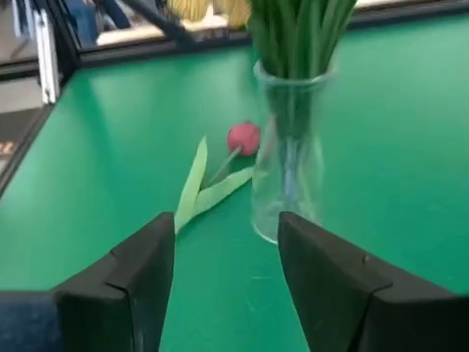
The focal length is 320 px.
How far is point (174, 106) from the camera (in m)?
0.46
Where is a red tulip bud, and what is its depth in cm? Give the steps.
Pixel: (243, 135)
Edges: (243, 123), (243, 154)
Apparent size = 154 - 123 = 31 px
True size ≈ 3.4 cm
Distance = focal length × true size / apparent size = 320 × 3.4 / 31 = 35.1 cm
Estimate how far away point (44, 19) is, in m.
0.52
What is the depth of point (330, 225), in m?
0.27
